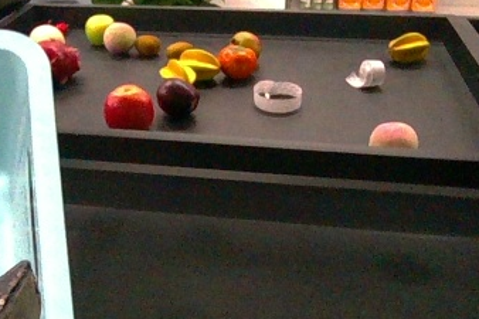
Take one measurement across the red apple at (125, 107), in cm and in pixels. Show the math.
Actual size ≈ 9.6 cm
Endpoints: (104, 107), (155, 107)
Size in pixels = 155 - 104 = 51 px
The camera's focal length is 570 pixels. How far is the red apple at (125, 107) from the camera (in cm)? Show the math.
Depth = focal length * actual size / size in pixels = 570 * 9.6 / 51 = 107.3 cm
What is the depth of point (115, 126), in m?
1.07
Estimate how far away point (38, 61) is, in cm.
38.9
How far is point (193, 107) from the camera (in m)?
1.12
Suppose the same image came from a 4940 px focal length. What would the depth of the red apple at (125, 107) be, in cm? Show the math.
Depth = focal length * actual size / size in pixels = 4940 * 9.6 / 51 = 929.9 cm
